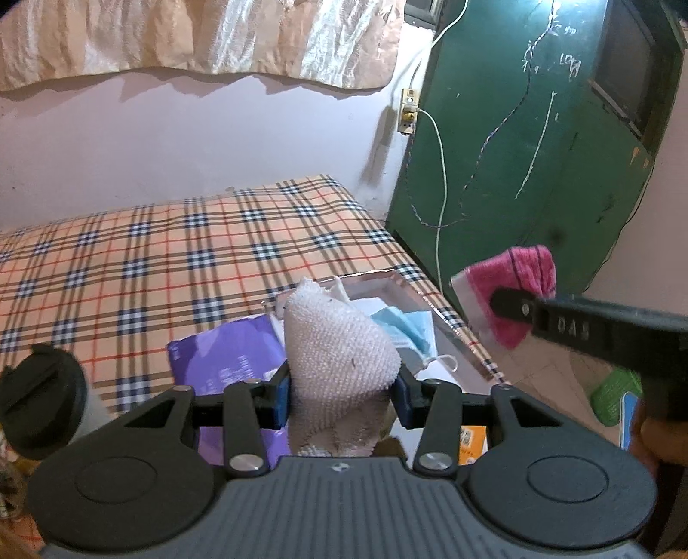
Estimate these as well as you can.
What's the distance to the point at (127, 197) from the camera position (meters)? 0.816 meters.
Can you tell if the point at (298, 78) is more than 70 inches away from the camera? No.
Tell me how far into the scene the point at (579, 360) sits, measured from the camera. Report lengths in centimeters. 105.0 centimeters.
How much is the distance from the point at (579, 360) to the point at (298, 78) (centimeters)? 145.9 centimeters.
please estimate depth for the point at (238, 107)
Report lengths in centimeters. 79.3 centimeters.
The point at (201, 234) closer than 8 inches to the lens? No.
